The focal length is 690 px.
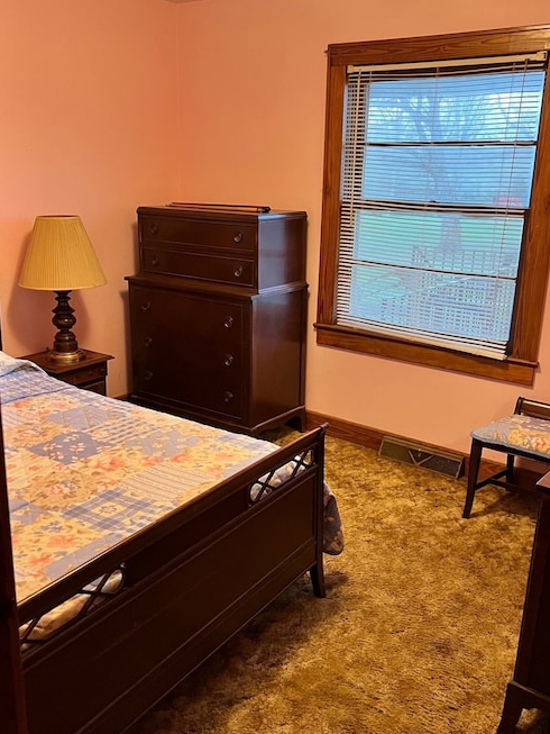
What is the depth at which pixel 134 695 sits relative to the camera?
178 cm

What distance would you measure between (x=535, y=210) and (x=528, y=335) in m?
0.59

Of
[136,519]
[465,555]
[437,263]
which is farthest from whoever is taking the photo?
[437,263]

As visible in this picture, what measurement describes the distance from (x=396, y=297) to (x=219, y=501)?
2156 mm

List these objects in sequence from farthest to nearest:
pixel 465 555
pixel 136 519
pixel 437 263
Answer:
pixel 437 263 > pixel 465 555 > pixel 136 519

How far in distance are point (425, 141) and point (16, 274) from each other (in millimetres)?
2304

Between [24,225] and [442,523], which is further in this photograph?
[24,225]

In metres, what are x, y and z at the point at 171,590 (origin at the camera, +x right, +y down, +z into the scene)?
(-0.28, 0.60, 1.86)

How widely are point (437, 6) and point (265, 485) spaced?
2.51 m

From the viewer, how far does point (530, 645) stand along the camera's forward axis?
6.24 ft

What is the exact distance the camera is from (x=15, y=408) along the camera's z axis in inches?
112

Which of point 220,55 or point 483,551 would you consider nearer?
point 483,551

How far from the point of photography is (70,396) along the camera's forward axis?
305 centimetres

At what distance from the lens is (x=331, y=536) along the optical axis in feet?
8.83

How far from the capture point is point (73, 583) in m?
1.55

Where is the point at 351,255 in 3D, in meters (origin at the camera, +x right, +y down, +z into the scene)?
(0.44, -0.63, 3.95)

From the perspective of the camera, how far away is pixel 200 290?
12.8ft

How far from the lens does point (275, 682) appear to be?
2.18 metres

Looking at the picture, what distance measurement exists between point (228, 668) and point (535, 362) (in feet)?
6.84

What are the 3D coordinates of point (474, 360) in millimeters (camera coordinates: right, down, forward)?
(1023, -35, 3587)

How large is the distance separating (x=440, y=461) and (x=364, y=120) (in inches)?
73.8

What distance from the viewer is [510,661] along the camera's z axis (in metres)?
2.33

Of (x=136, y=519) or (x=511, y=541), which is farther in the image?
(x=511, y=541)
